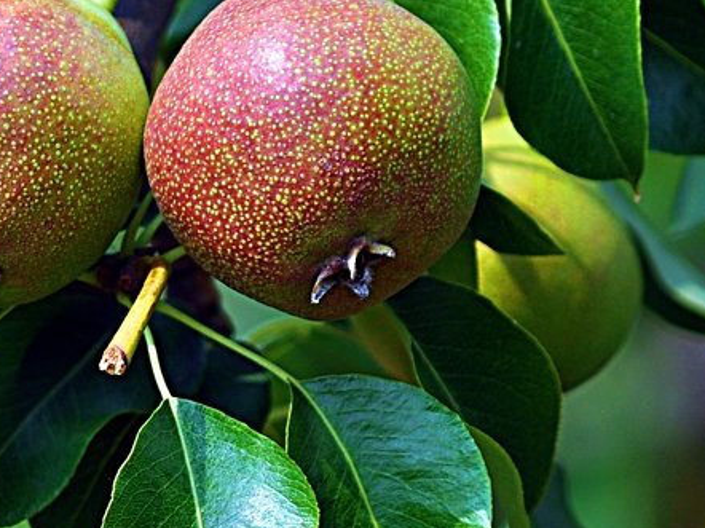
[request] Tell me if the ripe pear seen at column 313, row 147 is nearer to the camera than 100 centimetres. Write 1 for yes and 0 for no.
[reply] 1
[request] Report the depth value at point column 15, row 118. (in centimetres)
[reply] 51.5
[request] I'd like the distance from the camera to point column 425, row 122. (in centimetres)
[reply] 51.4
